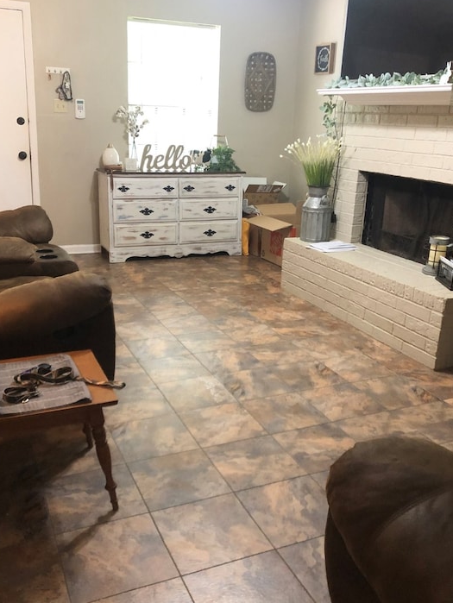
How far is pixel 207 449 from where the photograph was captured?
2.29 meters

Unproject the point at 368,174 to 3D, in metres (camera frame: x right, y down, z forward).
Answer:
(1.03, -0.93, 4.27)

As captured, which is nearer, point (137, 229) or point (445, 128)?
point (445, 128)

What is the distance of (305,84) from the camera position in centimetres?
567

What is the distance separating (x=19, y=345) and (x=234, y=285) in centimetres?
253

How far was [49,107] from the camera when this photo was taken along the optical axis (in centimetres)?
496

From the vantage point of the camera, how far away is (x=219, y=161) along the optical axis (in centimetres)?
531

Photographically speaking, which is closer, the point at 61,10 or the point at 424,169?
the point at 424,169

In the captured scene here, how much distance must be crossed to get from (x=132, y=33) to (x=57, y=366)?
4.10 metres

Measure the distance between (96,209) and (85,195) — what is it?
16cm

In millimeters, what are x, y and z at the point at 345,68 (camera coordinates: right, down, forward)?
(843, -1649, 4126)

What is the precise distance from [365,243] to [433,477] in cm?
357

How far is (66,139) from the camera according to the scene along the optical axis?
508 cm

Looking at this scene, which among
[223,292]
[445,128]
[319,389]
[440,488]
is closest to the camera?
[440,488]

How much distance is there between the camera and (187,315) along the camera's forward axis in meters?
3.82

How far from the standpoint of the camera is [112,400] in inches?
70.9

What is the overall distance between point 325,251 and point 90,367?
7.95 feet

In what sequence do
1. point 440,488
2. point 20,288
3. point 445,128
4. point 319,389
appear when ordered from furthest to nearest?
point 445,128
point 319,389
point 20,288
point 440,488

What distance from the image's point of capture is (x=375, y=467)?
1009 mm

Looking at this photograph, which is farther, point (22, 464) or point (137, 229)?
point (137, 229)

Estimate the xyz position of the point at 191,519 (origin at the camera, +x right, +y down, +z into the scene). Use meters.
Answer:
(-0.11, 0.70, 1.89)

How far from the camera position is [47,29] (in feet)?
15.7

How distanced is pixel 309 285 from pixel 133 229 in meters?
1.75
